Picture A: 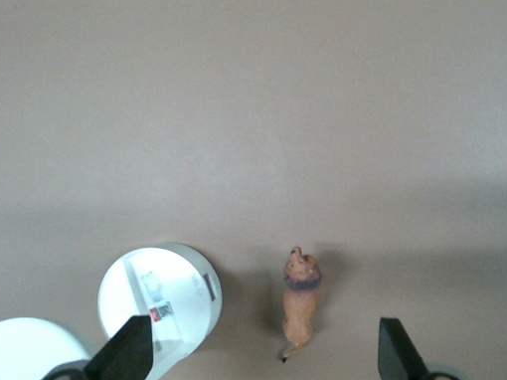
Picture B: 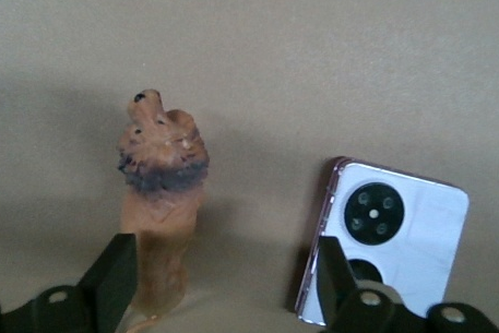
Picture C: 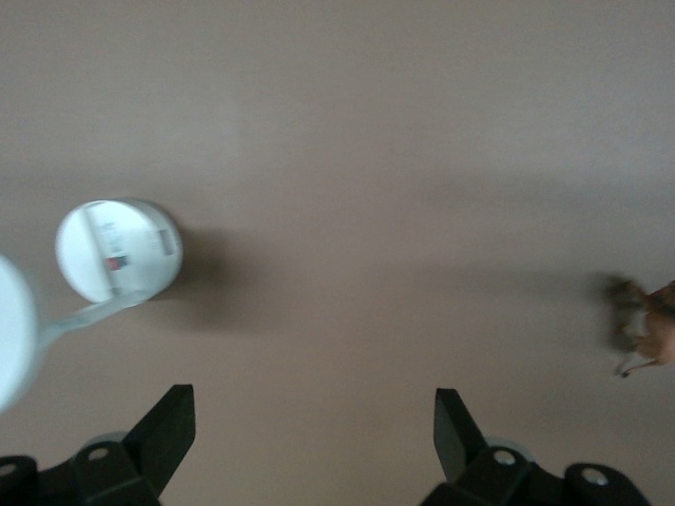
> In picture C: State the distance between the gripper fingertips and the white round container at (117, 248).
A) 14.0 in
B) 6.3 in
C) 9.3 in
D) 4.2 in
A)
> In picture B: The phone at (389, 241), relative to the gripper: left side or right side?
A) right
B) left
A)
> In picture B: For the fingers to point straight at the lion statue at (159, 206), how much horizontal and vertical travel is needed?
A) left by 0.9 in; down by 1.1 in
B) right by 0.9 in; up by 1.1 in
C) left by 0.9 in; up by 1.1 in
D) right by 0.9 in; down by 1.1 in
C)
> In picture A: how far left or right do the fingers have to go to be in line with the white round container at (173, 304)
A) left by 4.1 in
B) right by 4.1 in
A)
